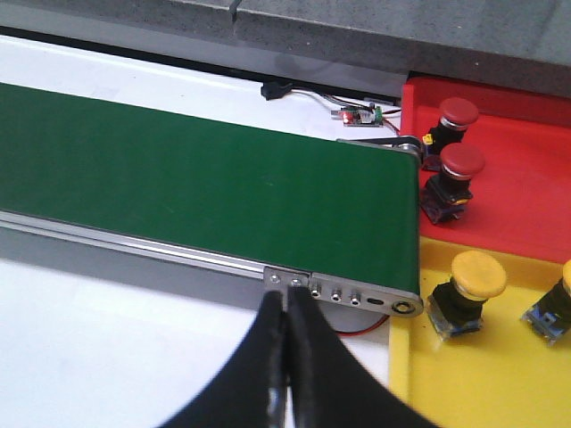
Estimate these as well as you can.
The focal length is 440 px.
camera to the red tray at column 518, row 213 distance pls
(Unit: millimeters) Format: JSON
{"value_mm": 443}

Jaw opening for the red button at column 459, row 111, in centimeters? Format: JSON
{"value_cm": 3.5}

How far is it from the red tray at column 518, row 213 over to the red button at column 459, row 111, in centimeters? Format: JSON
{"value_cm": 12.0}

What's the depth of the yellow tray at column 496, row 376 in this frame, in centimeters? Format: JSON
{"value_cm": 33.5}

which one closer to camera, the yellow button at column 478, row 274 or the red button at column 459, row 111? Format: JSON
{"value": "yellow button"}

